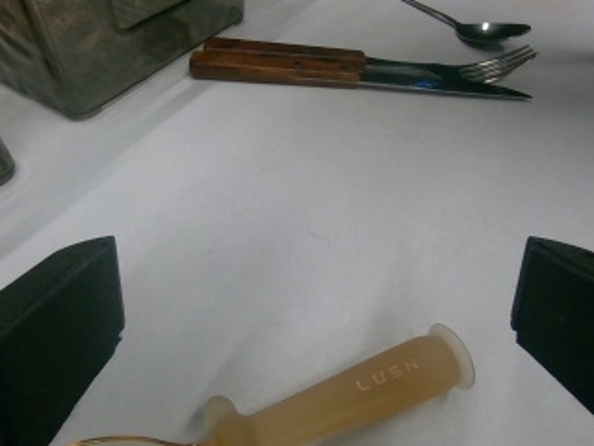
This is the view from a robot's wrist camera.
Q: distance between the point at column 54, row 420 and the wooden-handled knife @ column 351, row 77 (cm)?
around 22.1 centimeters

Q: distance between the wooden-handled fork @ column 407, row 64 and the metal spoon @ column 483, row 28 (cm)?
around 7.8 centimeters

Q: distance between the white table @ column 305, row 186 and the translucent amber handle @ column 351, row 391 (cm)?
around 9.7 centimeters

Q: distance between the point at column 296, row 411 and the point at column 286, row 398 (cm)?
around 0.7 centimeters

Q: distance between the point at column 34, row 45 and the point at column 559, row 26 (cm)?
around 37.2 centimeters

Q: distance between the point at column 422, row 303 and the point at column 335, row 34 (cm)?
around 21.0 centimeters

